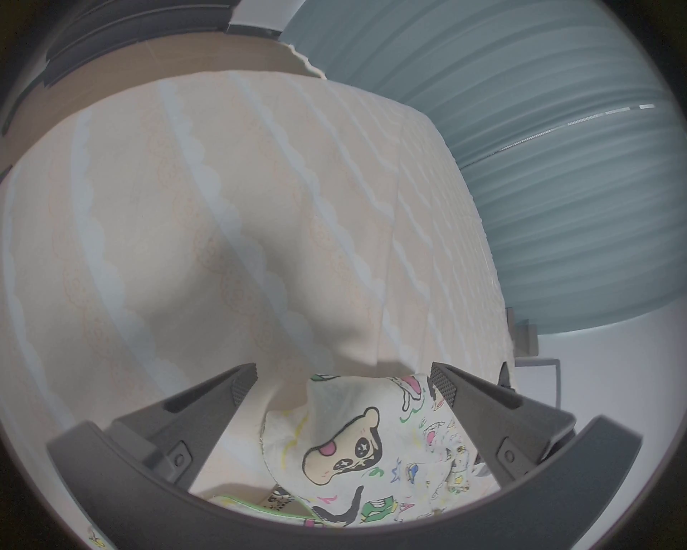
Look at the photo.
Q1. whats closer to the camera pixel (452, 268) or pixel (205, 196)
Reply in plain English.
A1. I'd say pixel (205, 196).

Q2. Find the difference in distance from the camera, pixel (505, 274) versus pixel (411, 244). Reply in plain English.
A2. Estimated 90.7 cm.

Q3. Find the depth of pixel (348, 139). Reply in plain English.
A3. Somewhere near 19.7 cm.

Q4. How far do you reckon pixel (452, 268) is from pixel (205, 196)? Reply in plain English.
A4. Around 37.8 cm, point to point.

